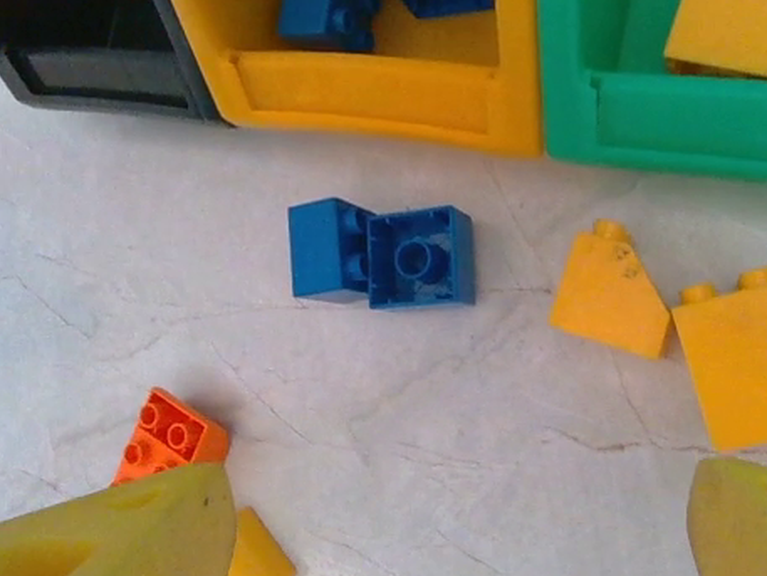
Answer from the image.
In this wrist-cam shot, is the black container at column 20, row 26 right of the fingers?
no
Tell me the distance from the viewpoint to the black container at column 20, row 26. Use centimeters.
28 centimeters
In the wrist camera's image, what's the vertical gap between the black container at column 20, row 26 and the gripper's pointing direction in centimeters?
up 3 centimeters
